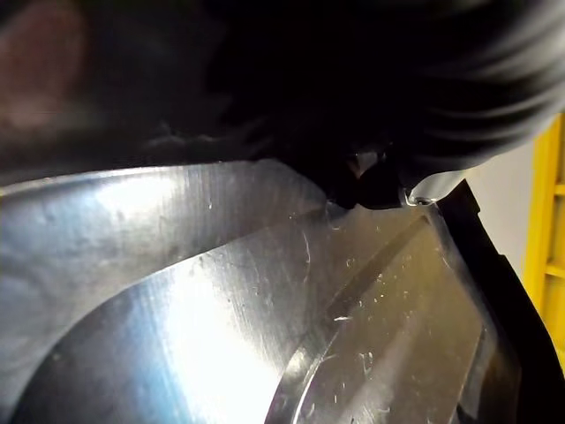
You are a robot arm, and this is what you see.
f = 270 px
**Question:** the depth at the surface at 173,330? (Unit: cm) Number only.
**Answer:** 6.8

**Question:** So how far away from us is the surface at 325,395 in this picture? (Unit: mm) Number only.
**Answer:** 98

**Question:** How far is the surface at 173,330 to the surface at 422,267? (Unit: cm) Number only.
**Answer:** 15.1

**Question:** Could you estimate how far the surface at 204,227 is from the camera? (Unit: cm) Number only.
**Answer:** 8.8

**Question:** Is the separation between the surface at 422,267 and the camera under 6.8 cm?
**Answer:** Nope.

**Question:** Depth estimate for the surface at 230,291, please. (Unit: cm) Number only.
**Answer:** 7.8

